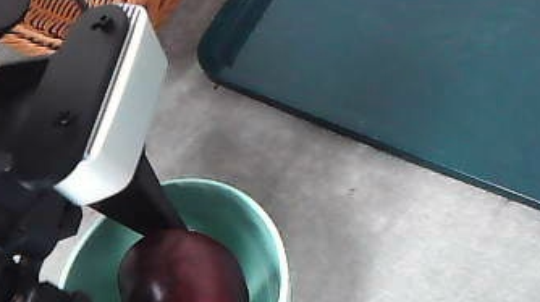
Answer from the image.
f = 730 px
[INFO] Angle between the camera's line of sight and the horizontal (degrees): 56
